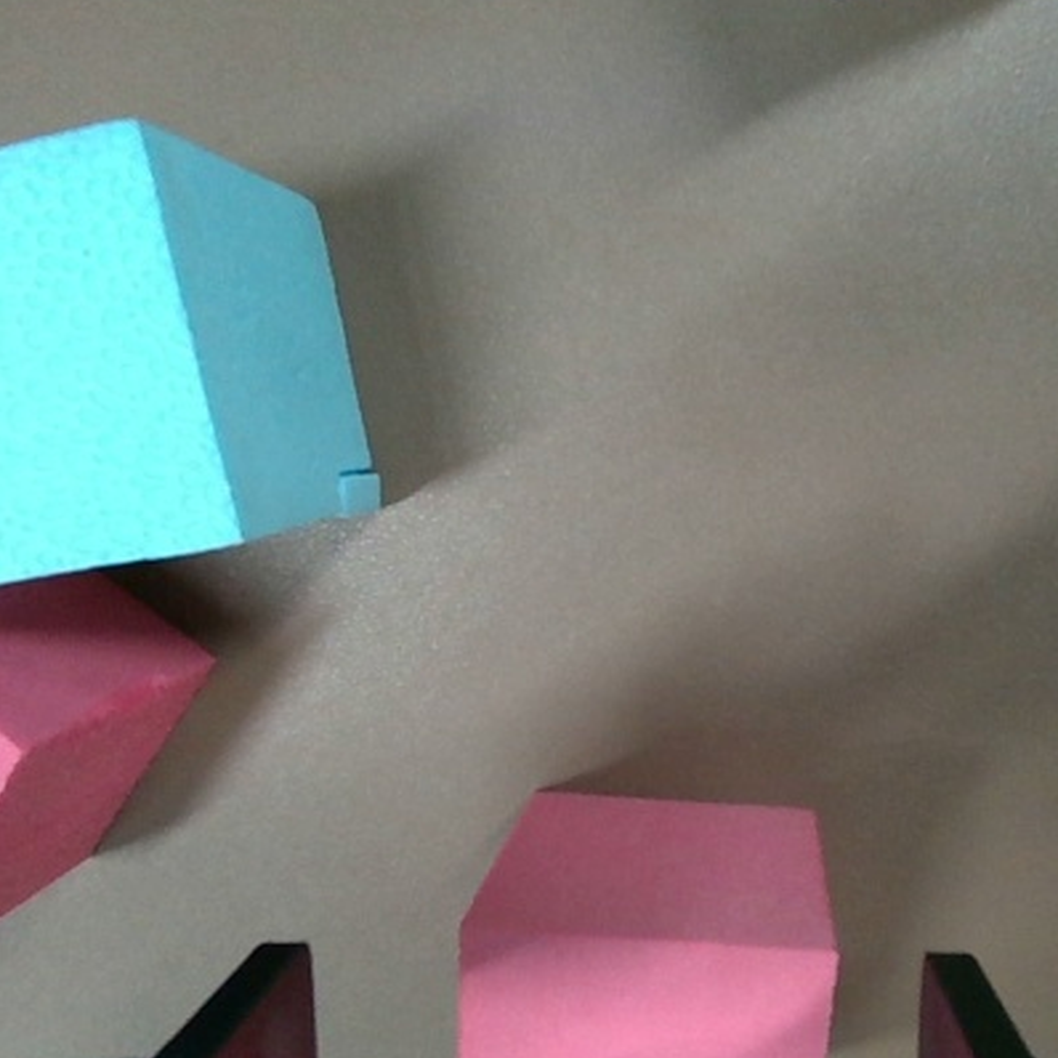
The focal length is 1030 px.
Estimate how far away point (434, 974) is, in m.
0.230
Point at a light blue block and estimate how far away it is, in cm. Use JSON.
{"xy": [86, 365], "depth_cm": 14.5}
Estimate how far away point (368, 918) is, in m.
0.228
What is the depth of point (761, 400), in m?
0.200
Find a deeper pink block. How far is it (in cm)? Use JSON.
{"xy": [649, 942], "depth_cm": 16.0}
